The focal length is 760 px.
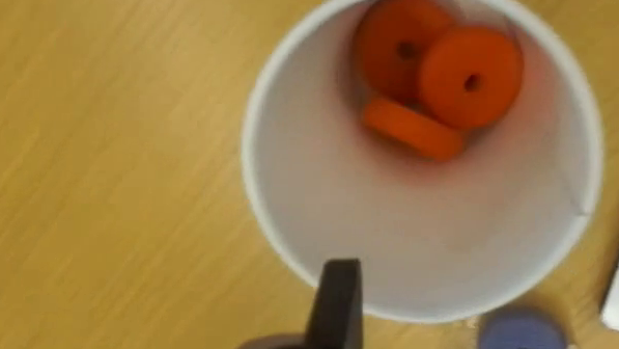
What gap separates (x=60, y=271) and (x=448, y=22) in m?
0.199

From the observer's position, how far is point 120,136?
1.033 ft

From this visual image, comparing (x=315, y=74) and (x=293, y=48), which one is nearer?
(x=293, y=48)

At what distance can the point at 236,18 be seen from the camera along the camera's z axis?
0.943ft

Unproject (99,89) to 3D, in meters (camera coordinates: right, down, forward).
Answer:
(-0.079, -0.033, 0.309)

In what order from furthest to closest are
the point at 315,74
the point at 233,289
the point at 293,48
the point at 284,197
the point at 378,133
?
1. the point at 233,289
2. the point at 378,133
3. the point at 315,74
4. the point at 284,197
5. the point at 293,48

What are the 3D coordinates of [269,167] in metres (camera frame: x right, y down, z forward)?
(-0.010, -0.002, 0.196)

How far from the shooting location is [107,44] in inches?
11.86

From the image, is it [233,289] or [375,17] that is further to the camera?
[233,289]

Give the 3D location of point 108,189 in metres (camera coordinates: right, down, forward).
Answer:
(-0.080, 0.006, 0.326)

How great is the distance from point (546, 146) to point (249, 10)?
0.412 feet

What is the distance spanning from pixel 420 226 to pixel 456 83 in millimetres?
56

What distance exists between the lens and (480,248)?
212 mm

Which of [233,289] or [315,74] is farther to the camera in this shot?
[233,289]

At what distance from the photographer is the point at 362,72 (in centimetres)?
27.0

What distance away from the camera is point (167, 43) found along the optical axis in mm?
296

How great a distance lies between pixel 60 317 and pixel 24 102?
0.098m

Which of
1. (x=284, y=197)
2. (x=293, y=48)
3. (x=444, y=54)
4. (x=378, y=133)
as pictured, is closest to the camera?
(x=293, y=48)

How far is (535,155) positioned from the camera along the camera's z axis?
223mm

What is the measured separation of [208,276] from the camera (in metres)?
0.333

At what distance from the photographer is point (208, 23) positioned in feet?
0.952

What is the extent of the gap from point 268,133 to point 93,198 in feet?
0.511

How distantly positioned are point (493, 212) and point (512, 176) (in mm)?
15
